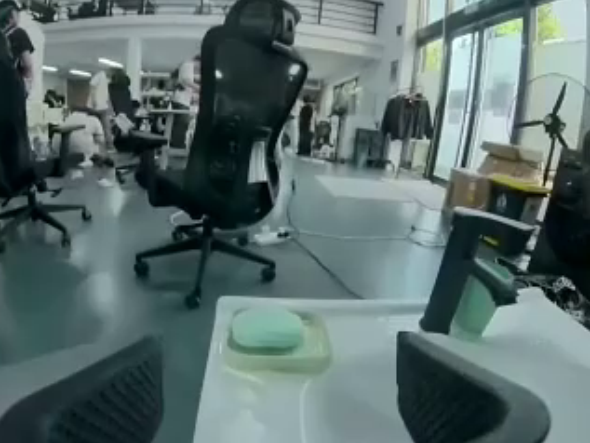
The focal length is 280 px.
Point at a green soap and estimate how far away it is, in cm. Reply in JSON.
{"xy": [270, 332], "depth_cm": 31.6}
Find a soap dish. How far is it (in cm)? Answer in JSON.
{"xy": [311, 354], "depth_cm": 29.7}
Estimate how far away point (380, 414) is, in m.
0.23
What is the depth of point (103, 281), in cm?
115.9
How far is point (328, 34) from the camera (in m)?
5.31
